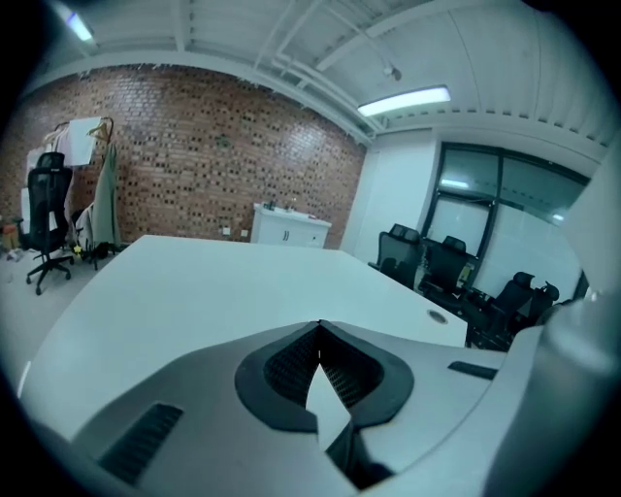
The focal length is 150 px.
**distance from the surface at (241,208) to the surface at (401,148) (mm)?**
Best guess: 2618 millimeters.

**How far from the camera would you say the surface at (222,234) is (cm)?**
It's roughly 172.6 centimeters from the lens.

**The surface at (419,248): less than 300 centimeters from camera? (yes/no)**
Yes

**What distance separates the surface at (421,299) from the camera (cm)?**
38.9 centimeters, roughly.

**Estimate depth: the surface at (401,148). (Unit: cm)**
Maybe 192.9 centimeters.

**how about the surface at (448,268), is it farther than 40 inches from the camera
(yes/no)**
Yes

